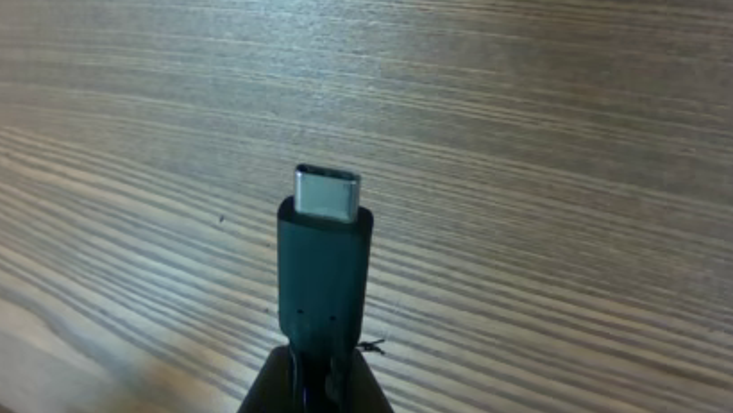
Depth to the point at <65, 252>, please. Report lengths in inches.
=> The distance from the camera to the point at <65, 252> is 14.0 inches.
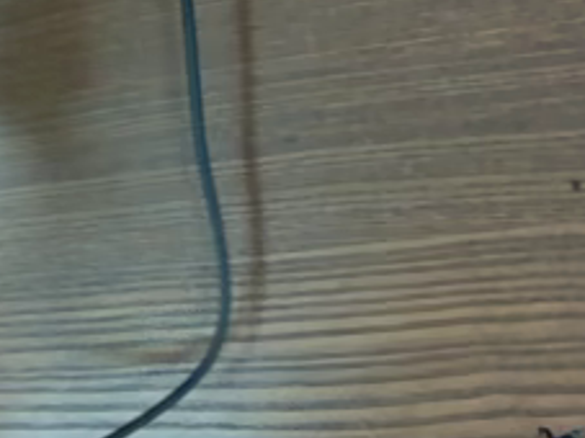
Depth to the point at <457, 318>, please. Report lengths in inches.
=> The distance from the camera to the point at <457, 318> is 11.6 inches.
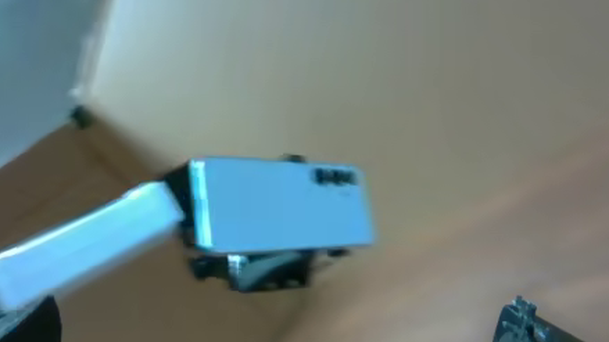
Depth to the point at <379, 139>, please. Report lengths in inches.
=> The distance from the camera to the point at <379, 139> is 30.2 inches.
